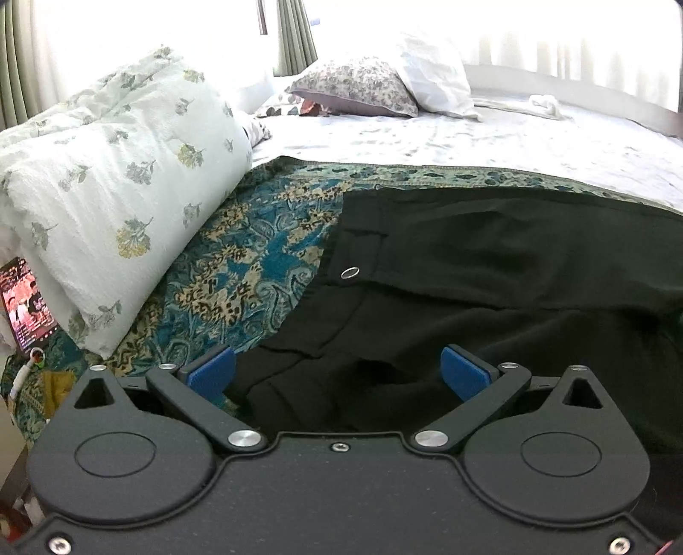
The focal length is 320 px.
**Question:** Looking at this photo, what's the depth of the surface at (319, 235) in centimetres?
**Answer:** 36.4 cm

**Question:** Is the surface at (167, 173) farther from the camera than the surface at (265, 87)? Reply YES or NO.
**Answer:** NO

**Question:** Roughly how far is the surface at (167, 173) from the surface at (319, 235) in the actual scene in centimetres?
**Answer:** 21.3 cm

**Question:** If I'm looking through this camera, how far away is the surface at (535, 84) in centimetres?
**Answer:** 110.9 cm

